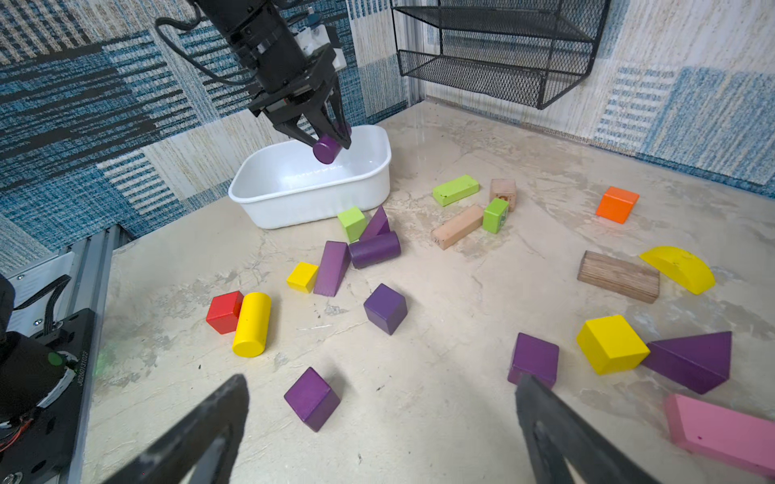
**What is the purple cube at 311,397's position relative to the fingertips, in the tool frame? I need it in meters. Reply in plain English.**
Looks like 0.059 metres left, 0.115 metres down and 0.080 metres forward.

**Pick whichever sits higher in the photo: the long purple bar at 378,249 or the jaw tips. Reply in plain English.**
The long purple bar at 378,249 is higher in the photo.

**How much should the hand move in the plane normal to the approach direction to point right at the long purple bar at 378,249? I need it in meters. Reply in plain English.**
The in-plane displacement from the gripper axis to the long purple bar at 378,249 amounts to 0.009 metres left and 0.068 metres down.

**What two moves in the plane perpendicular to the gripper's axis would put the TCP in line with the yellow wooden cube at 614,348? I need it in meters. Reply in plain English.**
To center the yellow wooden cube at 614,348 on the tool axis, the gripper moves 0.174 metres right and 0.072 metres down.

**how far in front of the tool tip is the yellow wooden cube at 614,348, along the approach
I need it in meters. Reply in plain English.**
0.088 metres along the approach axis.

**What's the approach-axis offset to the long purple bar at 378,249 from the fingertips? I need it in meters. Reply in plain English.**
Around 0.226 metres forward.

